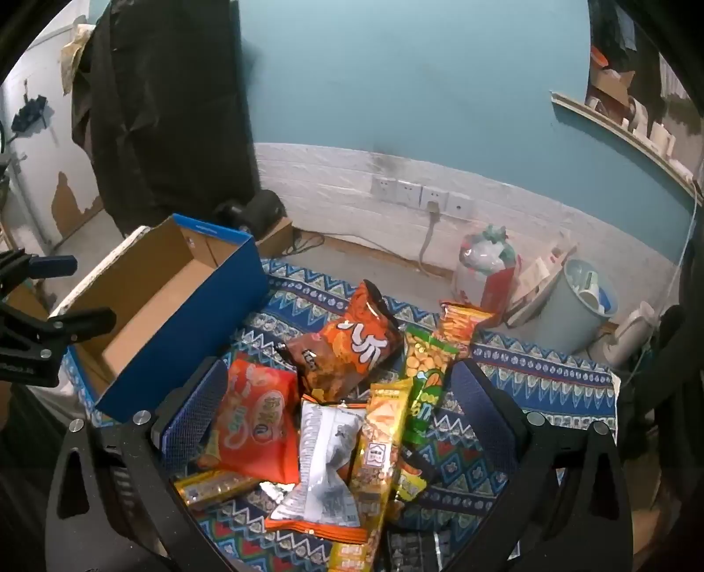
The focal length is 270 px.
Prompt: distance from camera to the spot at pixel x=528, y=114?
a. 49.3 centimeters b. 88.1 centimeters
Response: a. 49.3 centimeters

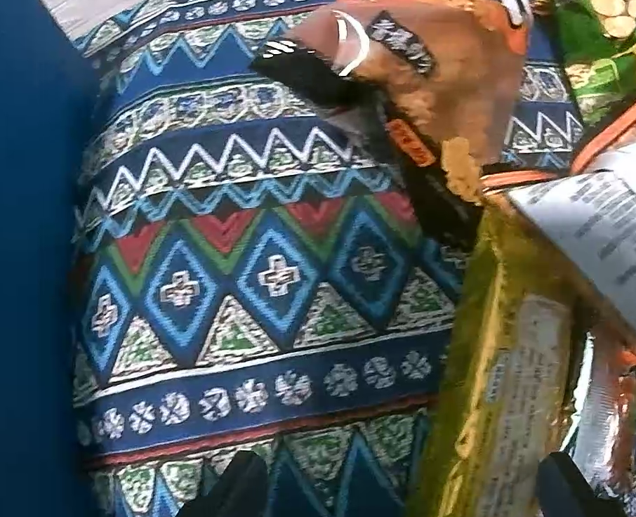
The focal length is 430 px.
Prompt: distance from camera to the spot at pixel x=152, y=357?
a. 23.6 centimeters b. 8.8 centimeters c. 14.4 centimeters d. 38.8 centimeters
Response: c. 14.4 centimeters

